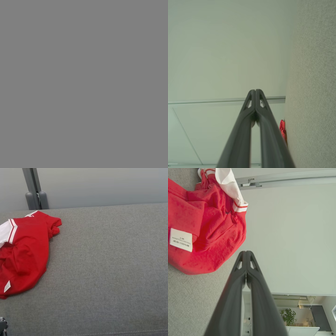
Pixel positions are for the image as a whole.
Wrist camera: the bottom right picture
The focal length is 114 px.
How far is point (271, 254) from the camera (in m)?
0.849
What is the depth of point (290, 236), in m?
0.755
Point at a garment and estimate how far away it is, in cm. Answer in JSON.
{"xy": [195, 228], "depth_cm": 14.5}
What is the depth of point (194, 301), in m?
0.199
